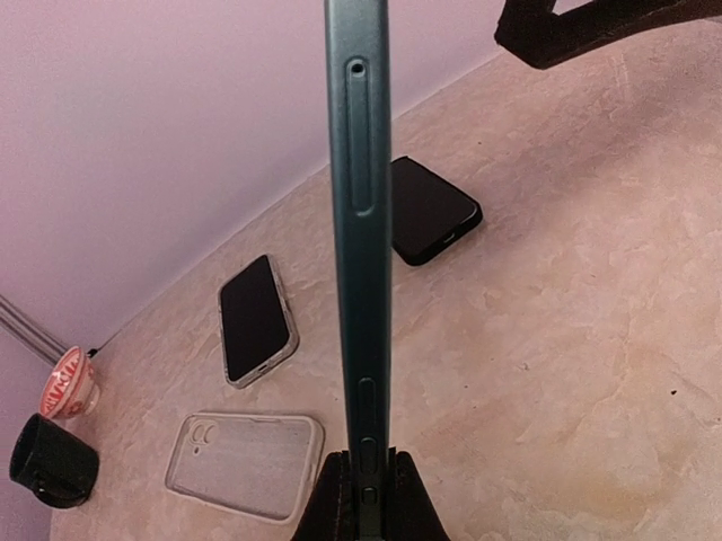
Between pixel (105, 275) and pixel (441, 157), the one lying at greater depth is pixel (105, 275).
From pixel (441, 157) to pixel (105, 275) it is 52.5 centimeters.
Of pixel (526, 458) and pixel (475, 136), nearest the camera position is pixel (526, 458).
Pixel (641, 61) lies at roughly 33.7 centimeters from the camera.
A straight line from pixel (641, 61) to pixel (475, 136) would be 23.5 centimeters long.
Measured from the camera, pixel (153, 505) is 27.2 centimeters away.
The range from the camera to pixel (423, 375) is 24.1 centimeters.
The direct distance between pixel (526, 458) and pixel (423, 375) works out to 8.5 centimeters.
